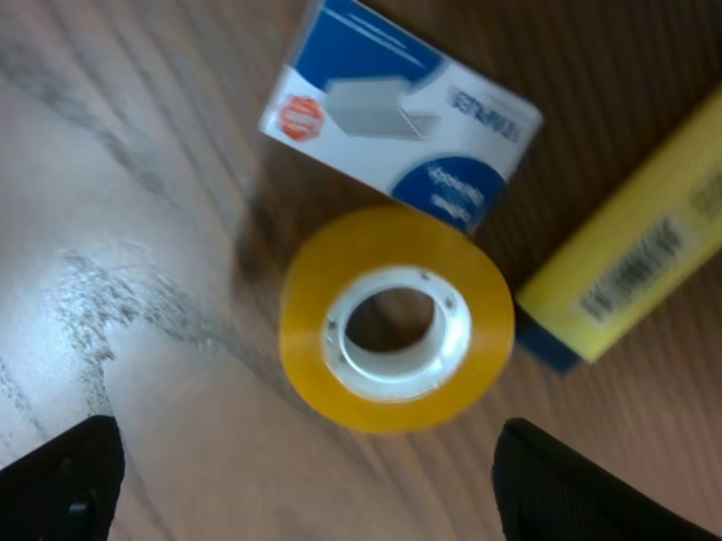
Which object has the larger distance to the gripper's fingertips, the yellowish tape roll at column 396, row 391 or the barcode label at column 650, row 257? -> barcode label
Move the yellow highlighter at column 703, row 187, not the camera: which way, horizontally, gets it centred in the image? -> left
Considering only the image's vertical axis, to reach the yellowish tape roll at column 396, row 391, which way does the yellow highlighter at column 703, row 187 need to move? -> down
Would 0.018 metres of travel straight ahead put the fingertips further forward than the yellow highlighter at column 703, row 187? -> Nope
